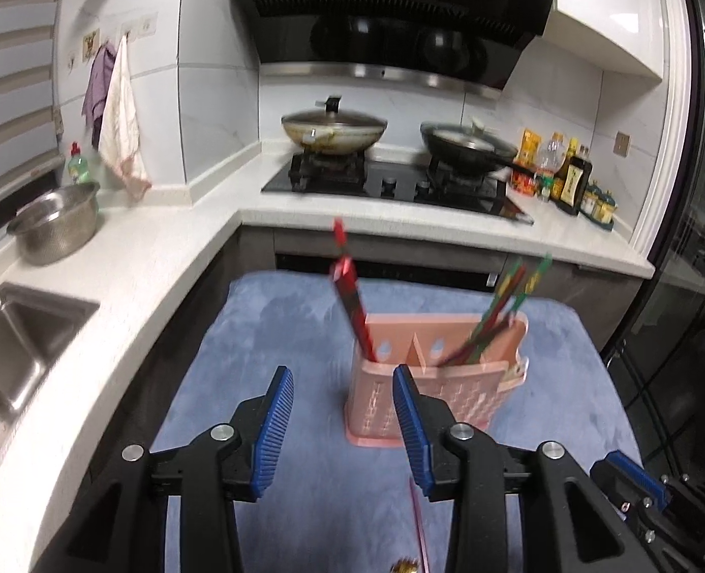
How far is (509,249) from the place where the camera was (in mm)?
715

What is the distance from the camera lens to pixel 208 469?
0.061 metres

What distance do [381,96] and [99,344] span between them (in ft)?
3.787

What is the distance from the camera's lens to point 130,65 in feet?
1.503

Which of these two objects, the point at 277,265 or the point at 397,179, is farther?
the point at 397,179

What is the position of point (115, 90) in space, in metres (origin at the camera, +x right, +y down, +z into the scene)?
(-0.549, -0.465, 0.464)

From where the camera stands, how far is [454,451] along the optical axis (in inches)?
2.83

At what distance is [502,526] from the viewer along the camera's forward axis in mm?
45

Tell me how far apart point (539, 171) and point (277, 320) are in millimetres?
1120

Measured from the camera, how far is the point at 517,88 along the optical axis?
3.074ft

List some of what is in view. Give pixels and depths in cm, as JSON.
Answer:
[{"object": "pink utensil holder", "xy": [437, 375], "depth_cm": 24.7}, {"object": "thin dark-red stick", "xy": [421, 536], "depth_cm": 24.1}, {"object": "blue mat", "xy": [290, 327], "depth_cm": 47.2}]

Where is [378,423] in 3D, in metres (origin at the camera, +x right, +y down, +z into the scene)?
(0.028, 0.143, 0.304)

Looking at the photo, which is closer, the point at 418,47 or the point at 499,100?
the point at 418,47

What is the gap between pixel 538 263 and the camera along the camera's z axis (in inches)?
29.26

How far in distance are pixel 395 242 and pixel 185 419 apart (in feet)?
1.902

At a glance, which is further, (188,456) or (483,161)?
(483,161)

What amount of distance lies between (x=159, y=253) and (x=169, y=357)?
19.9 centimetres

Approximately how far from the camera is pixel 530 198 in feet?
3.295
